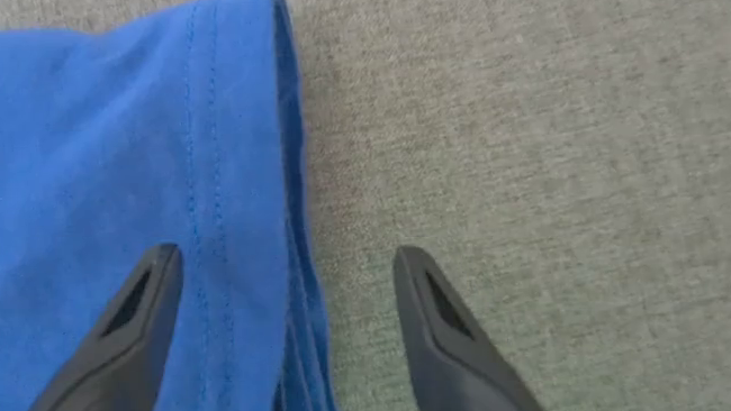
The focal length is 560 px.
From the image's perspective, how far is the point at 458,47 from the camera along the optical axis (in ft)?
0.46

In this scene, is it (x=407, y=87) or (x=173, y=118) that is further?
(x=407, y=87)

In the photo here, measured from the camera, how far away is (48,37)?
123mm

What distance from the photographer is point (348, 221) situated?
128mm

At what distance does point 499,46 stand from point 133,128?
0.293 ft

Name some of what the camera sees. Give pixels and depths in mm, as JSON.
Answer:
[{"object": "stitched hem", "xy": [218, 157], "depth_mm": 111}]

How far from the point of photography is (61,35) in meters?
0.12

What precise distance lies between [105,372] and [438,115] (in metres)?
0.09

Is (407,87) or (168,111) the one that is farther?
(407,87)

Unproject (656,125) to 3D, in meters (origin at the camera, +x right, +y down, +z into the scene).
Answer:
(0.068, -0.019, 0.139)

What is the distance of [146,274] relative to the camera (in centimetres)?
9.1

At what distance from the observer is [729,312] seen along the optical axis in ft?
0.43

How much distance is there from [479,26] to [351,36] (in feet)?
0.10

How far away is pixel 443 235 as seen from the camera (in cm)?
12.9

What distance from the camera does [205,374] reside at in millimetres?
110

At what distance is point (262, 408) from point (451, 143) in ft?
0.24

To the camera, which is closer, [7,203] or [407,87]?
[7,203]

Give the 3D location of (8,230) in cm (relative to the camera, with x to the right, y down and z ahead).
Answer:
(-7.7, 0.6, 11.0)
